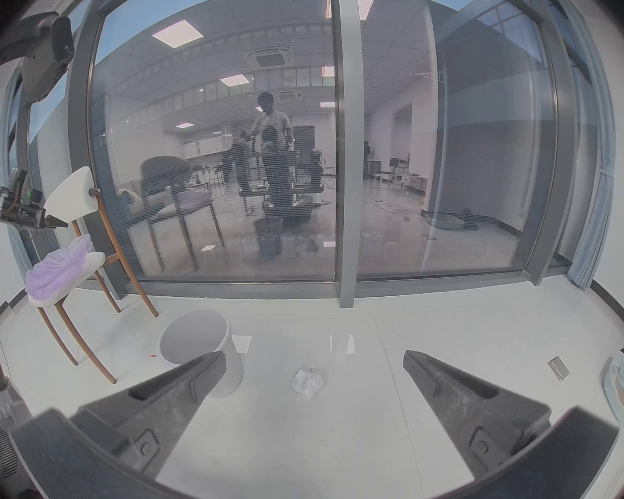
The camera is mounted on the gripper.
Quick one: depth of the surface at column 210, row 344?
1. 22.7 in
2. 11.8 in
1
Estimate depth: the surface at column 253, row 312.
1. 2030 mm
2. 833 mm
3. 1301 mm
2
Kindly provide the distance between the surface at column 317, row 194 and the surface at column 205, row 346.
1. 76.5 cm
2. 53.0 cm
1
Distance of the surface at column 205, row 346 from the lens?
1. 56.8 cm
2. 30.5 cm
1
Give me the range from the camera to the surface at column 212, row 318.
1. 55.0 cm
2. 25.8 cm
1
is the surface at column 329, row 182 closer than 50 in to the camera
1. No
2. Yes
2
